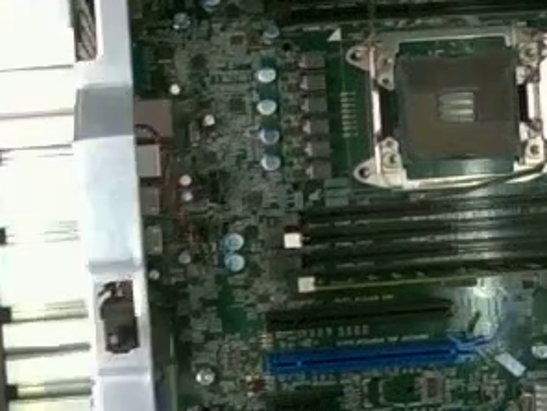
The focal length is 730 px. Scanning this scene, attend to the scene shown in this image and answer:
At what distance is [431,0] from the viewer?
14.24 inches

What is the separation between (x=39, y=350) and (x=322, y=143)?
0.174m

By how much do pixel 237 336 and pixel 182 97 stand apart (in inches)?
4.62

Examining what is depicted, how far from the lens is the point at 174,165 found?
1.130 ft

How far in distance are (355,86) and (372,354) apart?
0.129 meters

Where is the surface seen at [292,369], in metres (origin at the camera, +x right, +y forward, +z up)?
(0.009, 0.347, -0.078)

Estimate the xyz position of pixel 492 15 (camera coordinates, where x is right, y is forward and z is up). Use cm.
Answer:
(10.4, 36.5, 9.1)

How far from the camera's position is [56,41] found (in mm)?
355

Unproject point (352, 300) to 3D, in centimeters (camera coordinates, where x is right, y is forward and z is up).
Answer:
(3.7, 35.7, -4.6)

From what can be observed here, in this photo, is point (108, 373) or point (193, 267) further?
point (193, 267)

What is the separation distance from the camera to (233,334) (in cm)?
35.0

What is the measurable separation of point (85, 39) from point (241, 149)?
144 mm

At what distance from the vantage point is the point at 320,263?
352mm

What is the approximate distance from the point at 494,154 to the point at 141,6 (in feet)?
0.603

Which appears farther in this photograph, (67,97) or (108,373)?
(67,97)

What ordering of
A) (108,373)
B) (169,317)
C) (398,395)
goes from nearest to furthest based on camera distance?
(108,373) → (169,317) → (398,395)

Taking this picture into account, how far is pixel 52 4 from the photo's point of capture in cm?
35.5

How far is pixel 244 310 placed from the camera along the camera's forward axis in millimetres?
351

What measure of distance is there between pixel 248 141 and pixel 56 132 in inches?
3.80

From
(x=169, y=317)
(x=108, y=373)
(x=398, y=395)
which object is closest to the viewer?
(x=108, y=373)

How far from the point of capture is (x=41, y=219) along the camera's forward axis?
356mm

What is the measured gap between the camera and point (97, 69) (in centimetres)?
21.0
